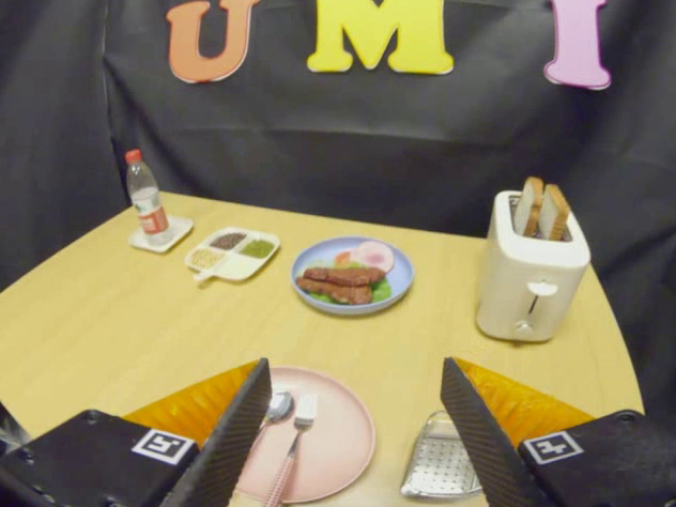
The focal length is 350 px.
spatial distance the spoon at pixel column 278, row 408 to the table at pixel column 103, row 323: 343 mm
closest between the white divided condiment tray at pixel column 232, row 252 and the spoon at pixel column 278, row 408: The spoon
the pink plate at pixel column 340, row 447 distance from viewpoint: 307 mm
camera-to-fork at pixel column 293, row 451 distance: 302 mm
camera depth of the table at pixel column 103, row 323: 461 mm
